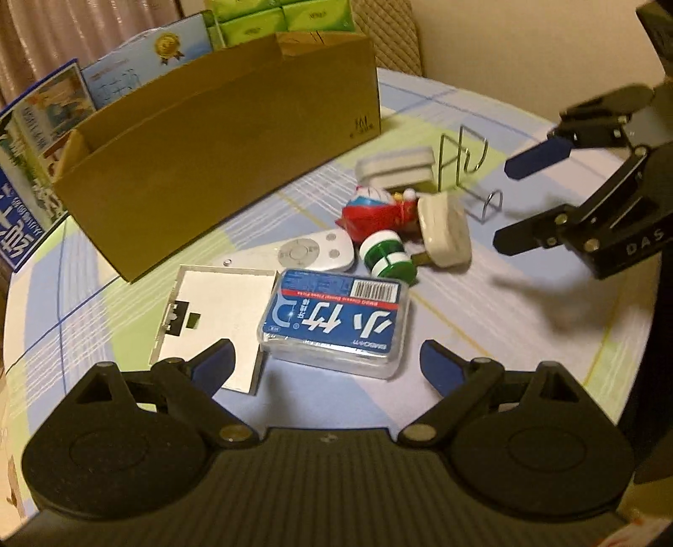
Input: Need depth of the spot at pixel (329, 237) from the camera.
Output: 9.5 inches
Input: distance camera the flat white card
Write "unknown" for anything that's not in the picture.
Output: 8.3 inches
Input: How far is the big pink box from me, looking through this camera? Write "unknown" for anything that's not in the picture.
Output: unknown
Input: Locate a white remote with one point. Write "unknown" for anything that's not in the picture.
Output: (316, 253)
Input: distance from camera to the spot at pixel (504, 280)?
Output: 8.1 inches
